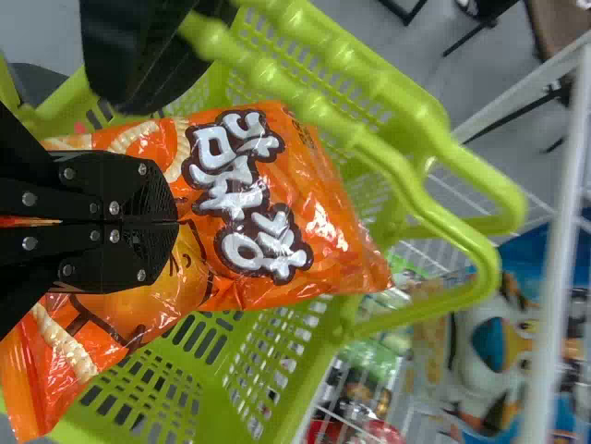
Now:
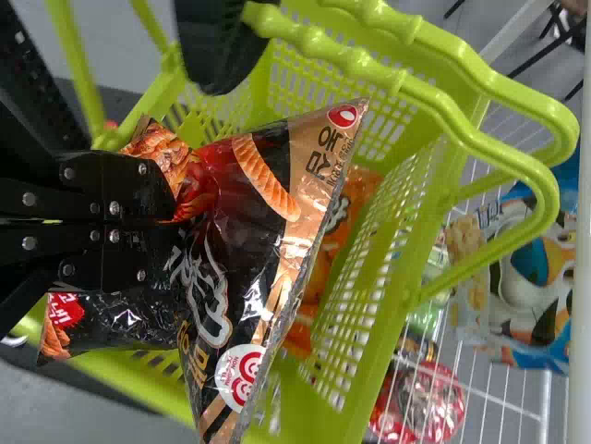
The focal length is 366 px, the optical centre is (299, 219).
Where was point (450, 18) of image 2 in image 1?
[447, 58]
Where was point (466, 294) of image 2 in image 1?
[423, 362]
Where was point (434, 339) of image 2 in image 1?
[389, 388]
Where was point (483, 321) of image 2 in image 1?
[435, 395]
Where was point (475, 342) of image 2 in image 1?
[426, 412]
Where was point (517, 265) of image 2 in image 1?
[475, 345]
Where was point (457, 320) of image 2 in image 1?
[411, 387]
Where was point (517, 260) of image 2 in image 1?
[476, 339]
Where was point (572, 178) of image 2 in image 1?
[538, 264]
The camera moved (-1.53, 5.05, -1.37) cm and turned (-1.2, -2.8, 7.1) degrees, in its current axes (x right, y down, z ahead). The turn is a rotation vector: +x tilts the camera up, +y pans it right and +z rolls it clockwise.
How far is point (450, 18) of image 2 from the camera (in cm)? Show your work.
Match in image 1: (447, 58)
Lens distortion: small
Corrected for the turn = (447, 58) rotated by (1.2, 2.8, -7.1) degrees = (447, 27)
Parallax in y = 27 - 18 = 9 px, too small to triangulate
Depth by eye ≈ 183.6 cm
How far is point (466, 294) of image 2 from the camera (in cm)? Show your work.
Match in image 1: (423, 362)
Lens distortion: small
Corrected for the turn = (423, 362) rotated by (1.2, 2.8, -7.1) degrees = (459, 338)
Parallax in y = 338 - 294 = 44 px
Pixels from centre = 338 - 219 = 119 px
Depth = (focal length * move down - pixels from centre * move ahead) / parallax = (366 * 5.05 - 119 * (-1.37)) / 44 = (1848.3 - (-163.03)) / 44 = 2011.33 / 44 = 45.7 cm
